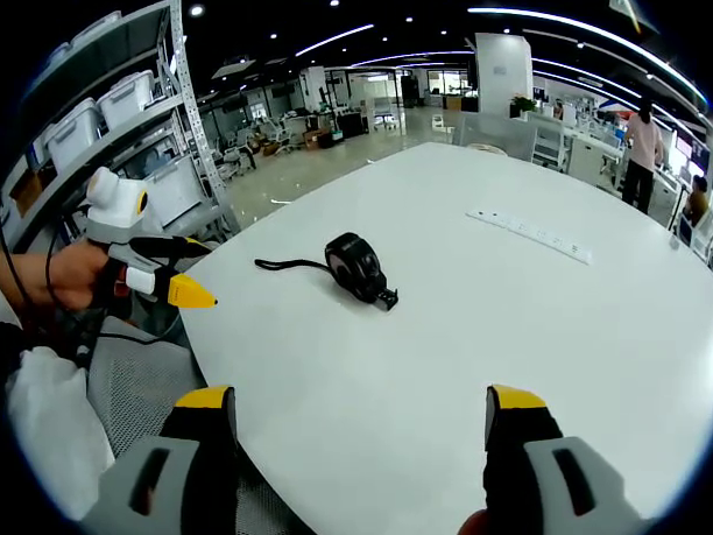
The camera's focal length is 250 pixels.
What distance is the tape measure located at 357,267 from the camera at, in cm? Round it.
I'd say 32 cm.
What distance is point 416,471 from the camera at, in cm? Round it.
I'd say 17 cm.
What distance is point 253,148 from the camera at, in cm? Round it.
I'd say 478 cm.
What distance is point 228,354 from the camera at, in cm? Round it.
I'd say 32 cm.
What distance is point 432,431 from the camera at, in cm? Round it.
I'd say 20 cm.
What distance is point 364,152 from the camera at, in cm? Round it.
I'd say 373 cm.
